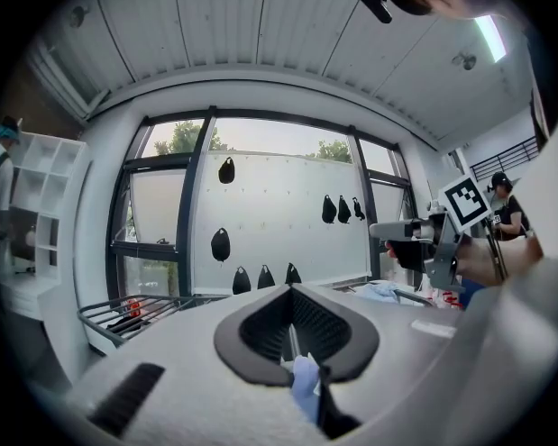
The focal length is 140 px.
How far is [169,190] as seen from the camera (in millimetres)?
1060

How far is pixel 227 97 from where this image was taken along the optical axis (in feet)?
3.472

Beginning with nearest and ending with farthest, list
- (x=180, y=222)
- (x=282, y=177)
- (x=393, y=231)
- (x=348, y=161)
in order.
(x=393, y=231), (x=180, y=222), (x=282, y=177), (x=348, y=161)

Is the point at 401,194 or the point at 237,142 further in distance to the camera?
the point at 401,194

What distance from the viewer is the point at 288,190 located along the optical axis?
1200 mm

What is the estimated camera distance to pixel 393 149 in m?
1.582

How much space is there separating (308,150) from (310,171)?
0.282 m

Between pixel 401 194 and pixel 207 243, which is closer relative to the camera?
pixel 207 243

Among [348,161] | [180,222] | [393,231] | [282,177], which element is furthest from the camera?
[348,161]

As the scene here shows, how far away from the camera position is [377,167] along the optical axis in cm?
150.7

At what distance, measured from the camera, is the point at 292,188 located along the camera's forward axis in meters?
1.208

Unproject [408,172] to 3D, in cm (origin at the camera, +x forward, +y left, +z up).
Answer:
(143.7, -189.2, 73.3)

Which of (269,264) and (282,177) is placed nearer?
(269,264)

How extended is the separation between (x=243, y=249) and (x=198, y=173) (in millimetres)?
763

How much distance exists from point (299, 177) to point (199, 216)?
3.123ft

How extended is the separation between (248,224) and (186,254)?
0.536 metres

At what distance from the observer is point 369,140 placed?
1.486m

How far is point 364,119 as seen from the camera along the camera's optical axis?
4.095 feet

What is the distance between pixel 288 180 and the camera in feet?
3.984

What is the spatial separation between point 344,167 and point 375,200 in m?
0.538

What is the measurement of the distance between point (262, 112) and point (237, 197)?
105.4 cm

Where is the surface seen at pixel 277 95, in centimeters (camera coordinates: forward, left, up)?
(107.5, 3.5, 129.0)

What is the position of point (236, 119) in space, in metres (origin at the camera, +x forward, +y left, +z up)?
(1.262, 0.484, 1.147)
